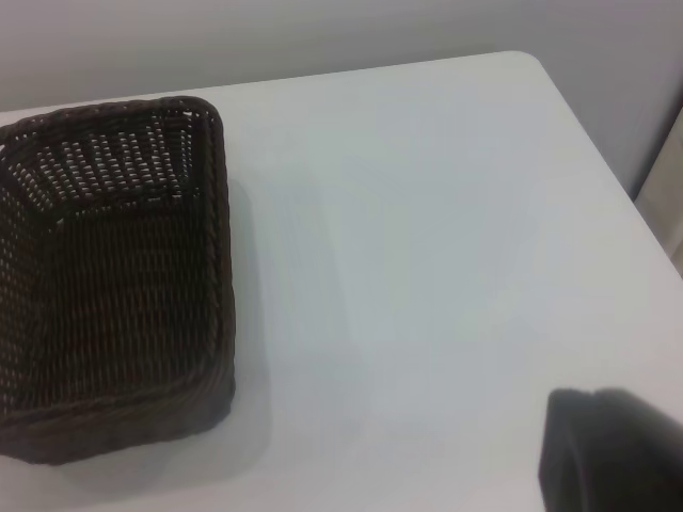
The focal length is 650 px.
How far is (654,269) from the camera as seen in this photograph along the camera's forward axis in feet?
1.806

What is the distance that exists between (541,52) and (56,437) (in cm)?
70.8

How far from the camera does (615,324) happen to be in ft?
1.688

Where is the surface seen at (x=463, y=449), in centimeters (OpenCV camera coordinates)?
(8.8, 13.0, 45.1)

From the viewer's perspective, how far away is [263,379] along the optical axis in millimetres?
492

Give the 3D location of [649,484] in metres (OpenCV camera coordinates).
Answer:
(0.044, 0.031, 0.092)

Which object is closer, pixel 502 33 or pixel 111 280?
pixel 111 280

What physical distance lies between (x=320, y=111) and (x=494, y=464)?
0.418 m

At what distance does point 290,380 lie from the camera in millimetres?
491

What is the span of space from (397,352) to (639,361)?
181 millimetres

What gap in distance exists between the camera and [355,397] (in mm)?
480

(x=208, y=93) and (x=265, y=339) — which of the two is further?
(x=208, y=93)

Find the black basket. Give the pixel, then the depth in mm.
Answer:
(108,277), 549 mm

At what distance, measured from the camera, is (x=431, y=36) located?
78.3cm

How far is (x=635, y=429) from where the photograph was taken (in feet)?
0.356

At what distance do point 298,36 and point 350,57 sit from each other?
0.070 m

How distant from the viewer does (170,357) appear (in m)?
0.495
